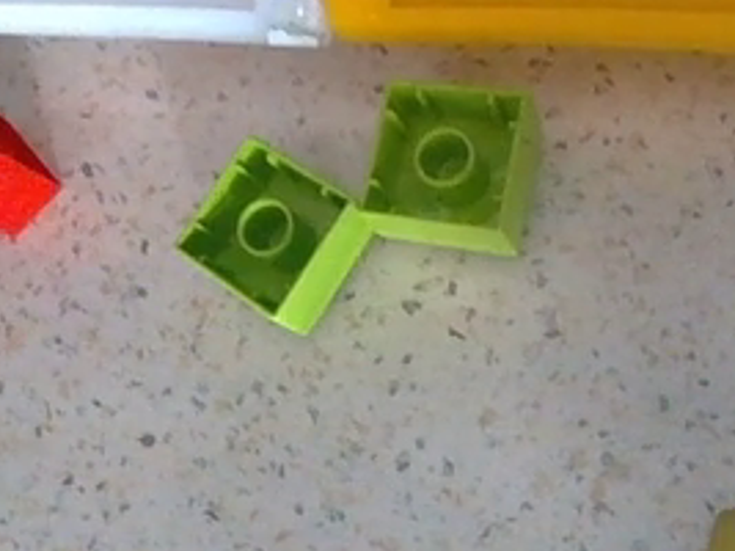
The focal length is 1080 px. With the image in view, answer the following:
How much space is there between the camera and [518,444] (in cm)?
23.4

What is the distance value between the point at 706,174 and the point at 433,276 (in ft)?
0.205

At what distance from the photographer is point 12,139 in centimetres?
28.2

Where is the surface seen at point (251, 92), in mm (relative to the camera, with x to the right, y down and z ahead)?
(-30, -47, 273)

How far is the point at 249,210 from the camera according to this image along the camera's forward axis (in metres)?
0.241

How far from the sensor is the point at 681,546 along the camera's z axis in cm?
22.0

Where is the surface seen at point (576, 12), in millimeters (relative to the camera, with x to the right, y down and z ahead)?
(42, -53, 216)

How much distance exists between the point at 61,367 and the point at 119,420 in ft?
0.073

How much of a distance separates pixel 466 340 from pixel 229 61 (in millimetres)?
97

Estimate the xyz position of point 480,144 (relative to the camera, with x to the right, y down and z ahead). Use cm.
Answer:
(2.4, -2.9, 23.7)

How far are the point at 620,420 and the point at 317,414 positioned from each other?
66mm

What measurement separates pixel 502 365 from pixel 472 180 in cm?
4.1

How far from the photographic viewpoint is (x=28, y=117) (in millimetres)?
293

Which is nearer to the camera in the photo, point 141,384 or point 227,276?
point 227,276

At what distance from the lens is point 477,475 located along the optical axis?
0.770 feet

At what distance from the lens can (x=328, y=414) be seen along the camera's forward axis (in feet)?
0.811

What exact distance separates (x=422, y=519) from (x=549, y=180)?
0.259ft

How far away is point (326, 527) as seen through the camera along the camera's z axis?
242mm

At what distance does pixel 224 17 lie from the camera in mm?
242

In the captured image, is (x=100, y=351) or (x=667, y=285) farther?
(x=100, y=351)

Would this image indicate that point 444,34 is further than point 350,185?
No
